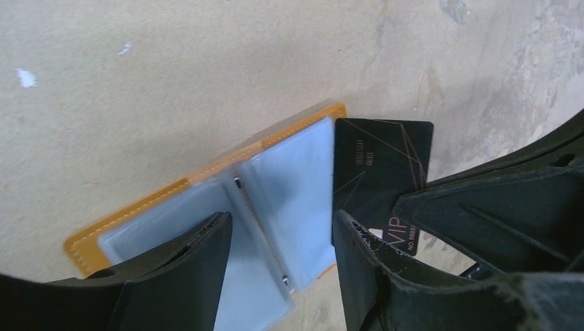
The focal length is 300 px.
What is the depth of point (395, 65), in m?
0.21
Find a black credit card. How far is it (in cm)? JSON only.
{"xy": [382, 146], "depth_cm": 16.8}
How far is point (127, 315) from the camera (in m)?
0.06
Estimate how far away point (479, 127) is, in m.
0.27
